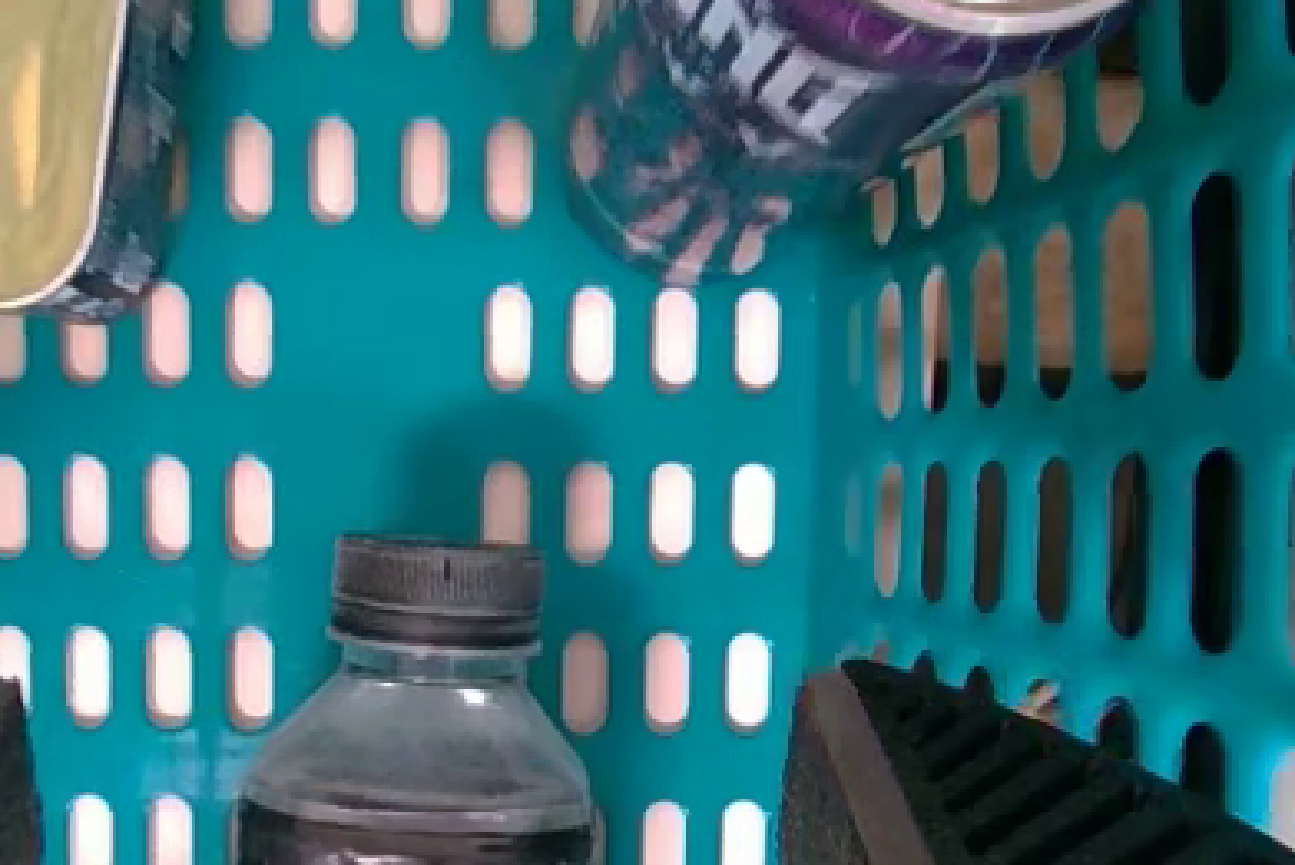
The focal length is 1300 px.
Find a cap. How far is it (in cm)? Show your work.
Position in the image: (405, 591)
Edges: (332, 586), (541, 602)
Size in pixels = sqrt((541 - 332)^2 + (602 - 586)^2) = 210 px
True size: about 3.8 cm
Distance = focal length * true size / size in pixels = 1300 * 3.8 / 210 = 23.5 cm
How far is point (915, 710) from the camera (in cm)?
11.3
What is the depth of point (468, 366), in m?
0.280
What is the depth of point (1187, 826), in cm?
9.2
